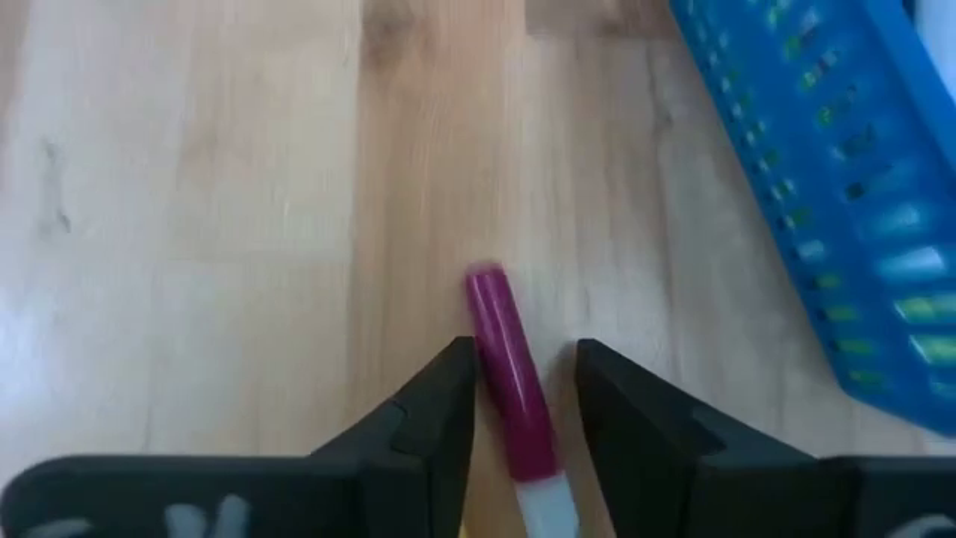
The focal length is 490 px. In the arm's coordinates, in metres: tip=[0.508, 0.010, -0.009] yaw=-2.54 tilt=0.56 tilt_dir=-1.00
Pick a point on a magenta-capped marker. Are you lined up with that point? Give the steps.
Magenta-capped marker: pixel (510, 392)
Spot straight below the gripper: (528, 354)
Offset right in the image ≈ -0.004 m
Offset up in the image ≈ -0.008 m
Image right, in the arm's axes = (cos(yaw), sin(yaw)) = (cos(-2.54), sin(-2.54)) = (-0.824, -0.566)
Image up, in the arm's axes = (-sin(yaw), cos(yaw)) = (0.566, -0.824)
Move = offset right × image right + offset up × image up = -0.004 × (-0.824, -0.566) + (-0.008) × (0.566, -0.824) = (-0.001, 0.009) m
Target = tip + move = (0.508, 0.010) + (-0.001, 0.009) = (0.507, 0.019) m
Distance to move = √((-0.001)² + 0.009²) = 0.009 m
Lined up (within 0.02 m)? 0.009 < 0.02, so yes
